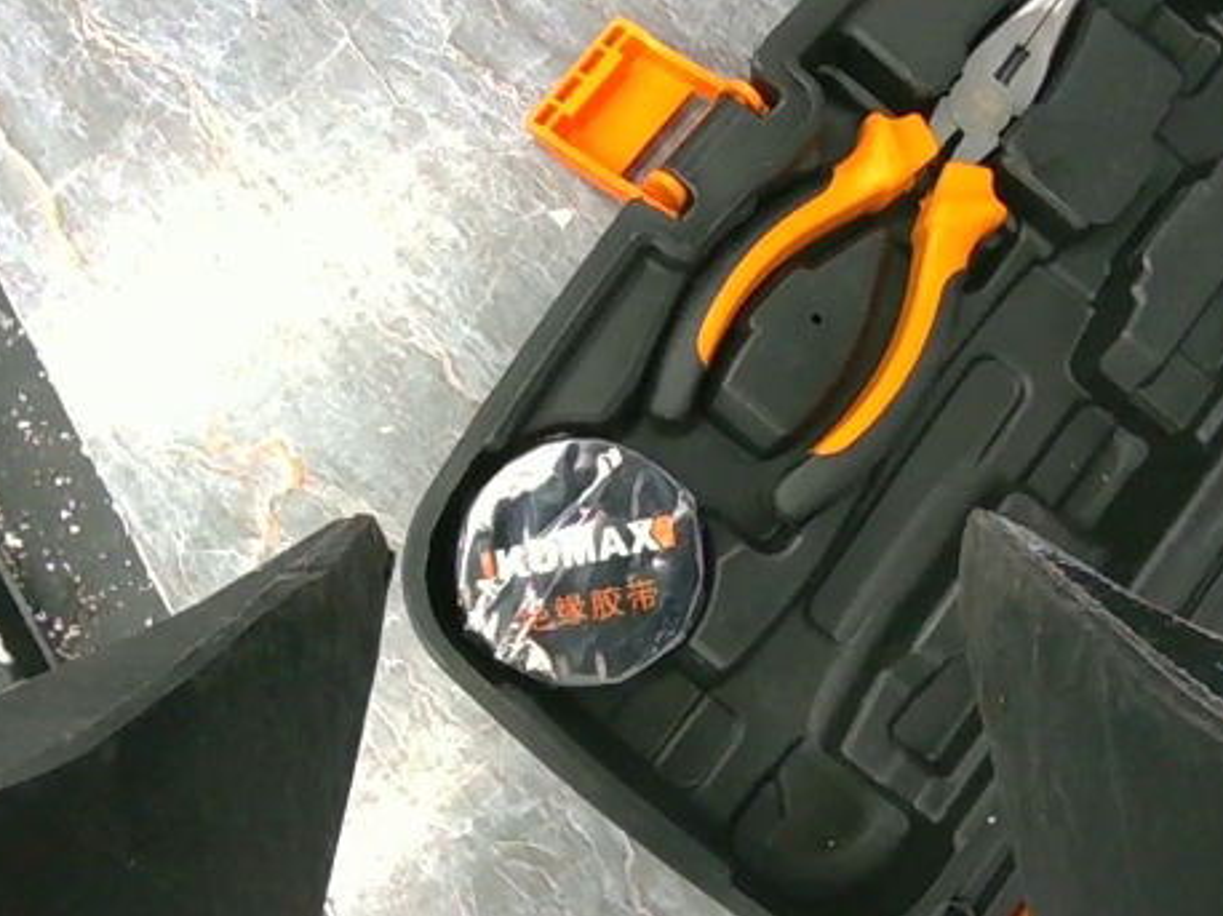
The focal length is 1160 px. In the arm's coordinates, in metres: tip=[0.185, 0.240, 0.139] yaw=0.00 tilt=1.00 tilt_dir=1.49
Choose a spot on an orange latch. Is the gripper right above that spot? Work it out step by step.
Orange latch: pixel (634, 94)
Going straight down, the gripper lands at: (621, 538)
Error right in the image ≈ 0.004 m
Error up in the image ≈ 0.108 m
Image right, in the arm's axes = (cos(yaw), sin(yaw)) = (cos(0.00), sin(0.00)) = (1.000, 0.000)
Image up, in the arm's axes = (-sin(yaw), cos(yaw)) = (0.000, 1.000)
Move = error right × image right + error up × image up = 0.004 × (1.000, 0.000) + 0.108 × (0.000, 1.000) = (0.004, 0.108) m
Target = tip + move = (0.185, 0.240) + (0.004, 0.108) = (0.189, 0.348) m
Length of the move = √(0.004² + 0.108²) = 0.108 m
Lined up (within 0.02 m)? 0.108 ≥ 0.02, so no
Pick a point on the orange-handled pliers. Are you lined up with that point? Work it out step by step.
Orange-handled pliers: pixel (949, 137)
Going straight down, the gripper lands at: (621, 538)
Error right in the image ≈ 0.076 m
Error up in the image ≈ 0.093 m
Image right, in the arm's axes = (cos(yaw), sin(yaw)) = (cos(0.00), sin(0.00)) = (1.000, 0.000)
Image up, in the arm's axes = (-sin(yaw), cos(yaw)) = (0.000, 1.000)
Move = error right × image right + error up × image up = 0.076 × (1.000, 0.000) + 0.093 × (0.000, 1.000) = (0.076, 0.093) m
Target = tip + move = (0.185, 0.240) + (0.076, 0.093) = (0.261, 0.333) m
Length of the move = √(0.076² + 0.093²) = 0.120 m
Lined up (within 0.02 m)? 0.120 ≥ 0.02, so no
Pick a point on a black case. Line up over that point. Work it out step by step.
Black case: pixel (1208, 335)
Going straight down, the gripper lands at: (621, 538)
Error right in the image ≈ 0.142 m
Error up in the image ≈ 0.048 m
Image right, in the arm's axes = (cos(yaw), sin(yaw)) = (cos(0.00), sin(0.00)) = (1.000, 0.000)
Image up, in the arm's axes = (-sin(yaw), cos(yaw)) = (0.000, 1.000)
Move = error right × image right + error up × image up = 0.142 × (1.000, 0.000) + 0.048 × (0.000, 1.000) = (0.142, 0.048) m
Target = tip + move = (0.185, 0.240) + (0.142, 0.048) = (0.327, 0.288) m
Length of the move = √(0.142² + 0.048²) = 0.150 m
Lined up already (within 0.02 m)? 0.150 ≥ 0.02, so no
